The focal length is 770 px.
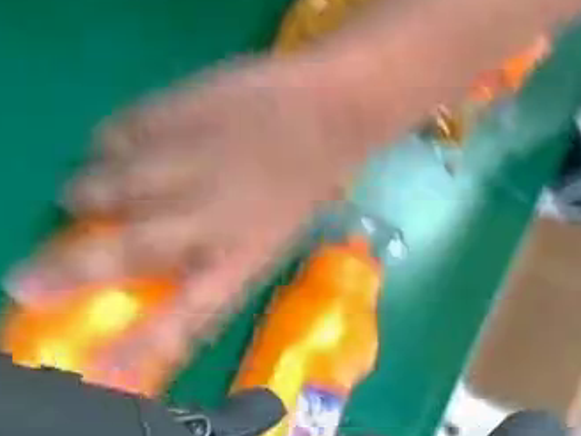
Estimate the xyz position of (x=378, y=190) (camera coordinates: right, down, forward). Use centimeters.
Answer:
(6.8, -2.0, 58.1)

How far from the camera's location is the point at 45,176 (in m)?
0.365

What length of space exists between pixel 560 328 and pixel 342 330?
40.1cm

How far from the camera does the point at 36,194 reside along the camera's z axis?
1.193ft

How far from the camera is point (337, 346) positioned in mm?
473

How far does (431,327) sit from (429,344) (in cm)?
1.8

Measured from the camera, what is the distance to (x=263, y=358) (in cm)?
47.3

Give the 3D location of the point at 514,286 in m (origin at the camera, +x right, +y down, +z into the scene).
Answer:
(0.248, 0.075, 0.823)

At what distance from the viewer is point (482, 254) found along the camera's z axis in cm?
75.6

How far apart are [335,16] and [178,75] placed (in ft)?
0.382

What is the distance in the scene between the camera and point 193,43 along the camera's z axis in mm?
416

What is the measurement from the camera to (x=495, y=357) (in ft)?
2.647

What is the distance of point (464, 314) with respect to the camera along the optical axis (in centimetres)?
75.2

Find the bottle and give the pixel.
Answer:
[91, 319]
